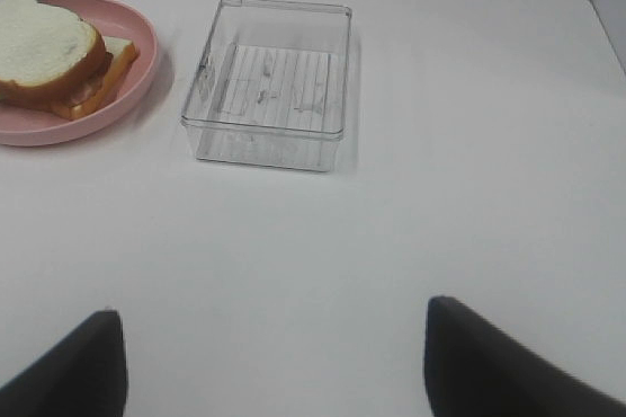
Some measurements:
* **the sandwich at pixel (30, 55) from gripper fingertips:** 45 cm
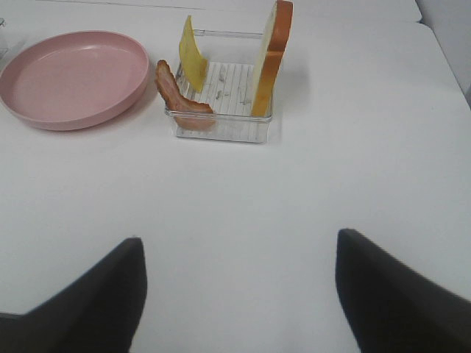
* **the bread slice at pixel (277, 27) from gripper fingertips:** 35 cm
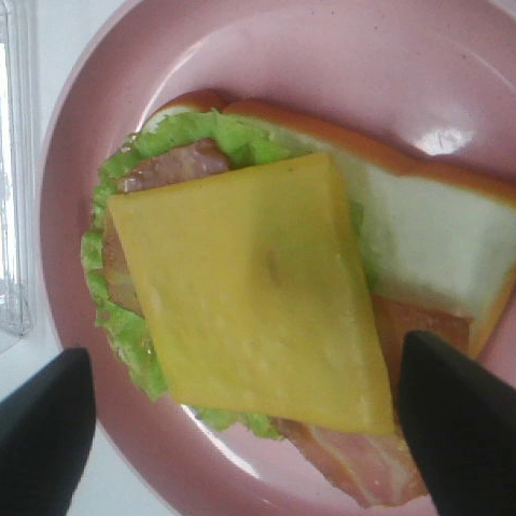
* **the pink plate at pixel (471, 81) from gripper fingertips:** 10 cm
